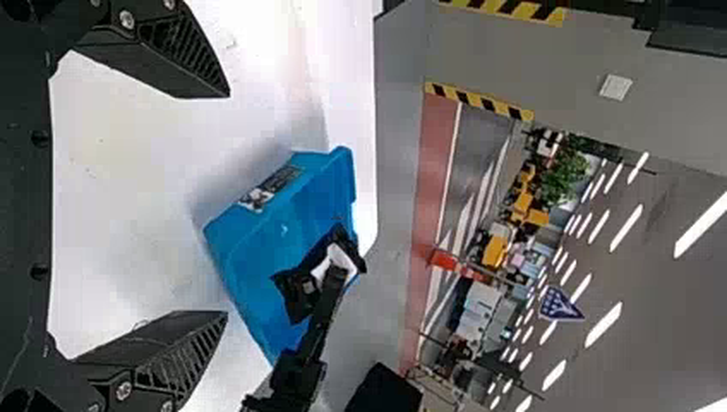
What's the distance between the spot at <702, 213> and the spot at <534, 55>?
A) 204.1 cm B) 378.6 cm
B
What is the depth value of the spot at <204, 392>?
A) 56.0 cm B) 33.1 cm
A
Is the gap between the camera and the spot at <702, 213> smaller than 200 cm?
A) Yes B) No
B
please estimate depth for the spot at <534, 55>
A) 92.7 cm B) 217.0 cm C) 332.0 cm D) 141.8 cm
B
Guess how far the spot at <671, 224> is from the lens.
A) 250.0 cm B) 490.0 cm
B
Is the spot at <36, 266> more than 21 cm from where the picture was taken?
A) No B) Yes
A
